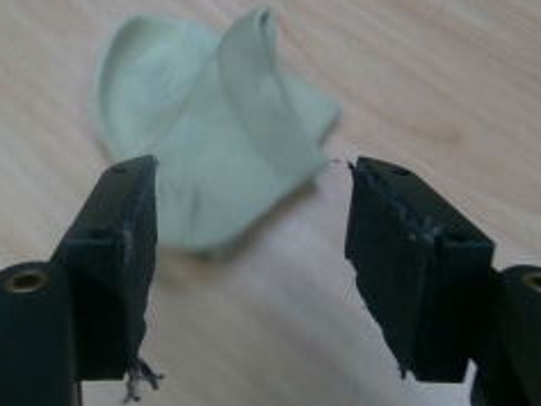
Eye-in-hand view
Question: What's the camera's distance to the crumpled pale green sock seen at (213,135)? Round it.
Answer: 7 in

Question: What's the camera's distance to the spot at (407,304)? Round it.
Answer: 3 in

Question: What's the camera's distance to the spot at (455,92)? Round it.
Answer: 8 in

